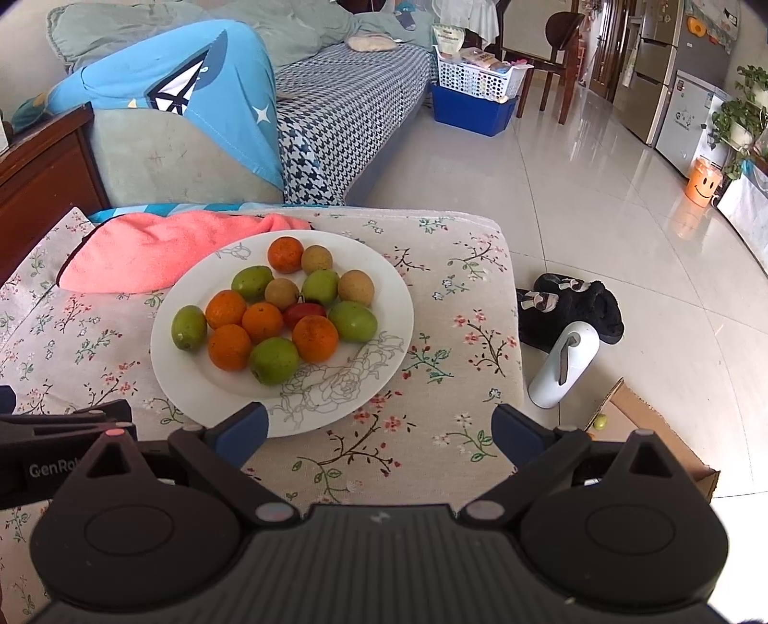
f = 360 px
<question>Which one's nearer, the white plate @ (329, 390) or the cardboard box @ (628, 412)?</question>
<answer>white plate</answer>
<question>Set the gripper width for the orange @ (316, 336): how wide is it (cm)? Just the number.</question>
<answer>2.9</answer>
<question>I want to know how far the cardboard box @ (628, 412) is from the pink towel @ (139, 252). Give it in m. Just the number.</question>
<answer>0.805</answer>
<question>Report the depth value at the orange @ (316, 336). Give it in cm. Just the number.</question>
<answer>23.1</answer>
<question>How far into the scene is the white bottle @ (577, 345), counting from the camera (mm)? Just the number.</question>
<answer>470</answer>
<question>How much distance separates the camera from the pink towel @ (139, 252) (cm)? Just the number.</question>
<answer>30.2</answer>
